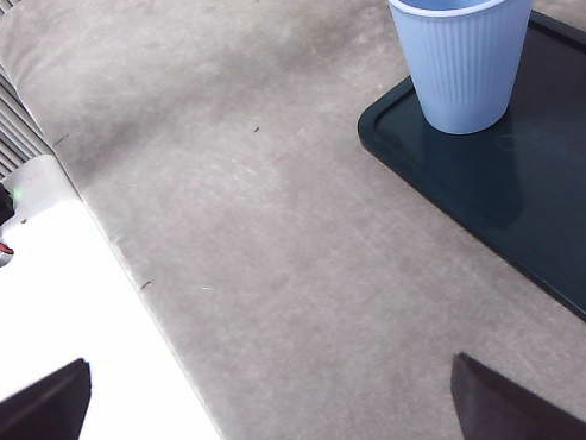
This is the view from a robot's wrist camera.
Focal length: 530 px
Query: Along the gripper's forward direction, how far do the fingertips have left to the white base plate at (23, 353)? I need it in millimetres.
Result: Roughly 235 mm
Query: How far do the fingertips need to slide left or right to match up with the white base plate at (23, 353)? I need it in millimetres.
Result: Left 181 mm
